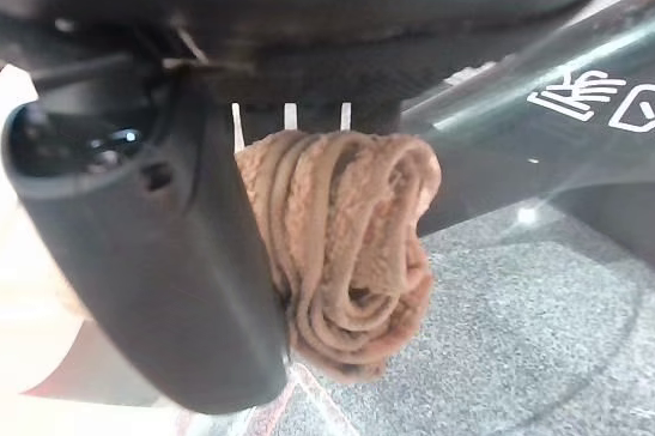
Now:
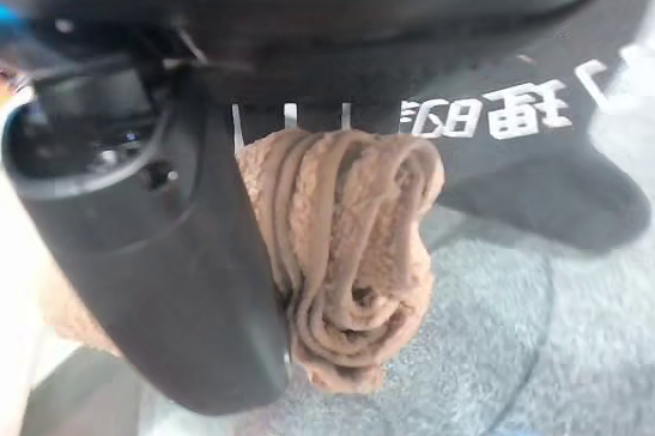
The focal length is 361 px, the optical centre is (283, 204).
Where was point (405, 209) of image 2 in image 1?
moved
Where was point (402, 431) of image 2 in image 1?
[420, 400]
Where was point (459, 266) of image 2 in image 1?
[535, 267]
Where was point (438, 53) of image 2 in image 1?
on the gripper
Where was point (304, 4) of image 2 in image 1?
on the gripper
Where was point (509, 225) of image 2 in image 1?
[611, 241]
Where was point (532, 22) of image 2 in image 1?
on the gripper
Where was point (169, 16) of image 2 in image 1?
on the gripper
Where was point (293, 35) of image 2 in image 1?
on the gripper
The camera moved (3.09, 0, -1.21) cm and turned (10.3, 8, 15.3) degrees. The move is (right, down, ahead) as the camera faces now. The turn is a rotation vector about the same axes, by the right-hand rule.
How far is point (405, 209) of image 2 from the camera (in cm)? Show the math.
Match in image 1: it moved, so can't triangulate
Depth ≈ 7.2 cm
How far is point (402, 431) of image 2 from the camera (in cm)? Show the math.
Match in image 1: (420, 400)
Lens distortion: small
Corrected for the turn = (420, 400) rotated by (-10.3, -8, -15.3) degrees = (434, 438)
Shift in x = 434 − 402 = 32 px
Pixels from centre = 434 − 283 = 151 px
Depth = (focal length × move right − pixels from centre × move ahead) / shift = (361 × 3.09 − 151 × (-1.21)) / 32 = (1115.49 − (-182.71)) / 32 = 1298.2 / 32 = 40.6 cm
